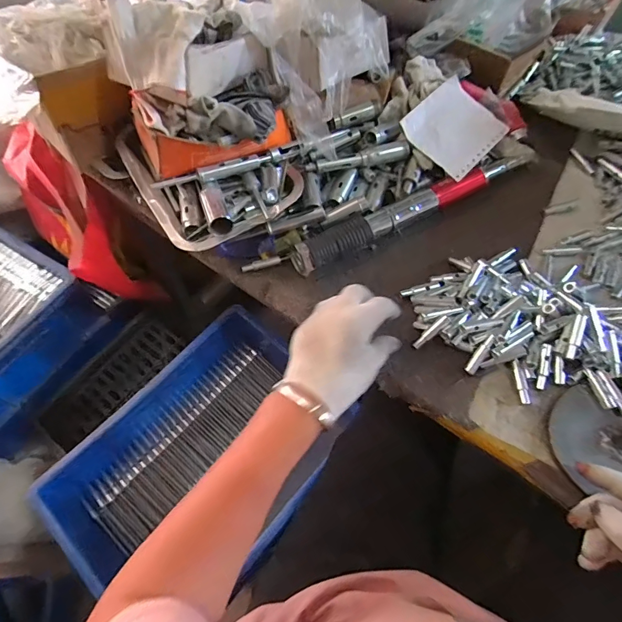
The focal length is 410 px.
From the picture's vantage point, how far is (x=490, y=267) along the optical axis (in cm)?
53.2

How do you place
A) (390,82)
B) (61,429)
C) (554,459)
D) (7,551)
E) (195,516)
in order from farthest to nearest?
(7,551) > (61,429) > (390,82) > (554,459) > (195,516)

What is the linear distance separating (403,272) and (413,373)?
0.162 meters

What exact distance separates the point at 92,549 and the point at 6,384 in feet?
1.082

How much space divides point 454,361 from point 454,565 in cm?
37.1

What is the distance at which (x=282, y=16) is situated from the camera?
51.8 cm

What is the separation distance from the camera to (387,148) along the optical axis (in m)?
0.601

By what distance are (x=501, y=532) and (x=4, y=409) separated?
33.89 inches

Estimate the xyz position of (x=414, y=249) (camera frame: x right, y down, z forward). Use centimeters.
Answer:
(14.3, -8.4, 56.8)

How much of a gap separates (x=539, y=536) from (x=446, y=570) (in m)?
0.151

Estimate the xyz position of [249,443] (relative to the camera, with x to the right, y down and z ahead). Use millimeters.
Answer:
(-52, 113, 352)

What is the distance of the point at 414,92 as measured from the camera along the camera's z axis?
0.622 m

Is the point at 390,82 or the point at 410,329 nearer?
the point at 410,329

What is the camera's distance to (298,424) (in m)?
0.353

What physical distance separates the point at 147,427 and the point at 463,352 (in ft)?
1.684

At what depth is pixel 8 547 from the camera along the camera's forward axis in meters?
0.916

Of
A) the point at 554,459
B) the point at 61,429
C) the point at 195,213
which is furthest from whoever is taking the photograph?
the point at 61,429

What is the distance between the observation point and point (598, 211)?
0.604 meters

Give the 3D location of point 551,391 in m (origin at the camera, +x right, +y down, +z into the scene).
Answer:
(0.264, 0.088, 0.451)

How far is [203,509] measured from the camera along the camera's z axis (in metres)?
0.334

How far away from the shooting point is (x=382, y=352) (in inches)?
16.16

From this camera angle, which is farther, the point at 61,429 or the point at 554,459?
the point at 61,429
